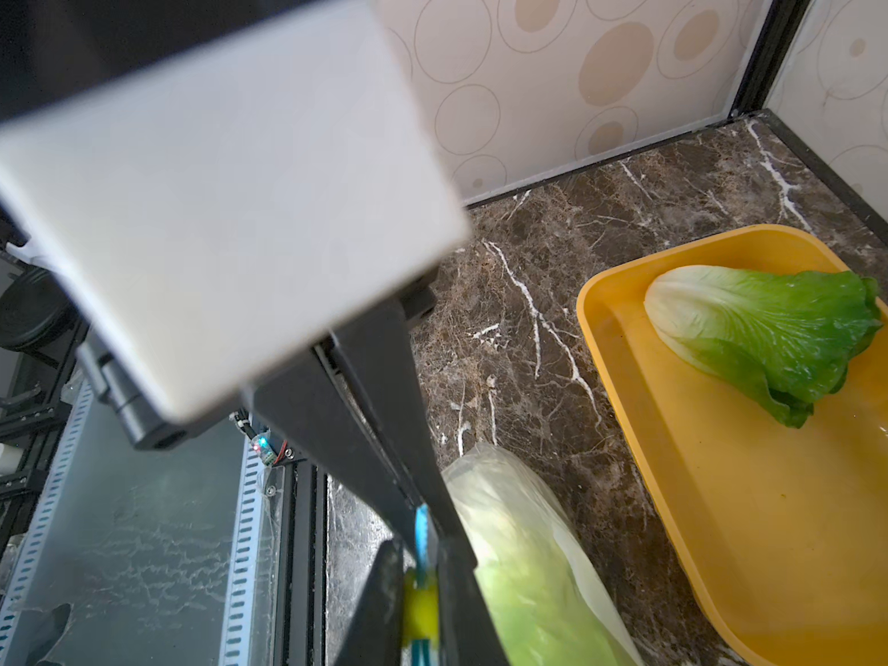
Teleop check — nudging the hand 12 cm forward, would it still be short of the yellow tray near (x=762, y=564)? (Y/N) Y.
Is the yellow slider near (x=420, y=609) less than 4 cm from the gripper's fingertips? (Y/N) Y.
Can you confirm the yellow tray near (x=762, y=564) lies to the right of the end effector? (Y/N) Y.
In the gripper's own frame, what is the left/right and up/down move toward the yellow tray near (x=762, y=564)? 30.4 cm to the right, then 23.1 cm down.
